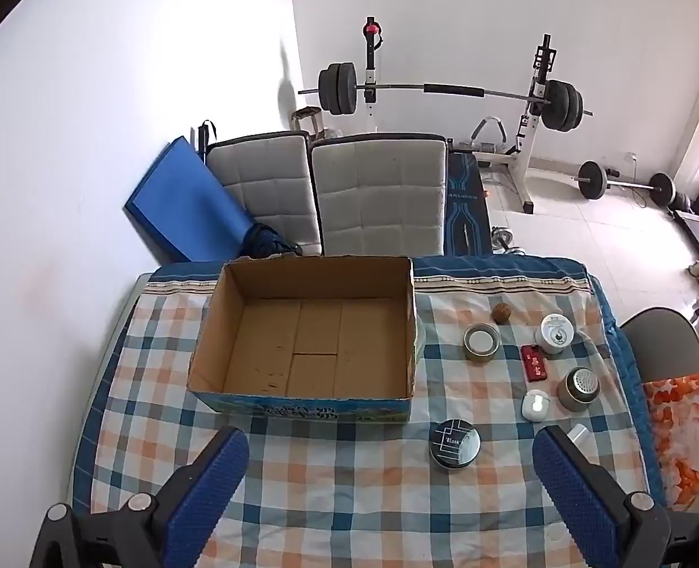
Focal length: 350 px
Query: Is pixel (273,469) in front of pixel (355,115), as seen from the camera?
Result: Yep.
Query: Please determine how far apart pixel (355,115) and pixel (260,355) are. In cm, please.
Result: Approx. 183.0 cm.
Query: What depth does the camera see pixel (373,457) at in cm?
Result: Approx. 47.3 cm.
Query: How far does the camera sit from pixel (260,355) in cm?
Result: Approx. 60.2 cm.
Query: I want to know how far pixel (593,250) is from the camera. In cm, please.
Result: Approx. 166.3 cm.
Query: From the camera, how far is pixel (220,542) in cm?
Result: Approx. 39.1 cm.
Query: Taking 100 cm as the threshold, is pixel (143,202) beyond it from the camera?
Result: Nope.
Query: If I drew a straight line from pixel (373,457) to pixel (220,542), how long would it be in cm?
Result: Approx. 29.0 cm.
